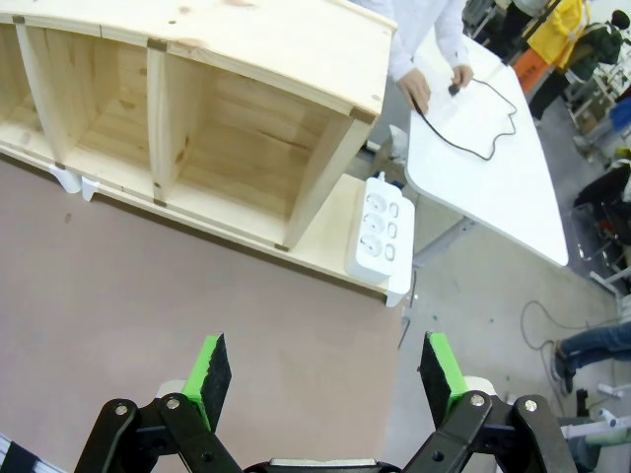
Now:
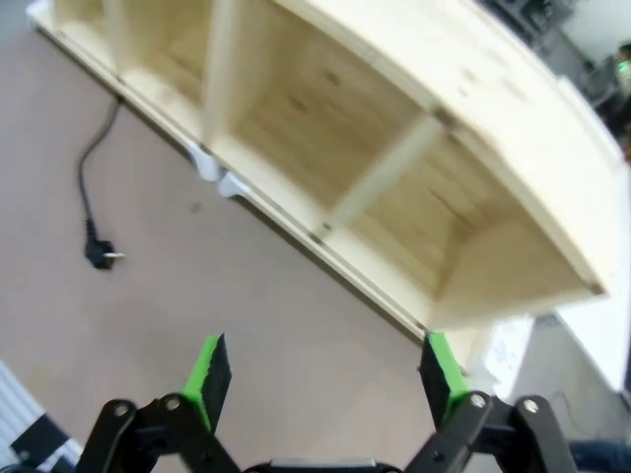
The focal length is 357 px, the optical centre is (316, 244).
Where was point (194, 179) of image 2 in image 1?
[63, 196]
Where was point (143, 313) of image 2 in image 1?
[46, 313]
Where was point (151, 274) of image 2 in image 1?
[45, 280]
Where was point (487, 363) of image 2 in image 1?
[360, 260]
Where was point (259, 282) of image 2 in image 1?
[131, 258]
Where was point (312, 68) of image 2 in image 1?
[127, 72]
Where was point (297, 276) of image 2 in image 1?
[162, 243]
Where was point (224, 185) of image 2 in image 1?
[84, 190]
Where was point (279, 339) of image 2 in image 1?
[160, 300]
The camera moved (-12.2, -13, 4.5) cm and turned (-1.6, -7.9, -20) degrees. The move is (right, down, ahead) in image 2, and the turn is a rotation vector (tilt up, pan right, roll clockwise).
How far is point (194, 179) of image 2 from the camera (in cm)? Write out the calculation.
In image 1: (63, 196)
Lens distortion: too large to triangulate
Depth by eye ≈ 49.1 cm
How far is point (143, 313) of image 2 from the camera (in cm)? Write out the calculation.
In image 1: (46, 313)
Lens distortion: too large to triangulate
Depth by eye ≈ 41.4 cm
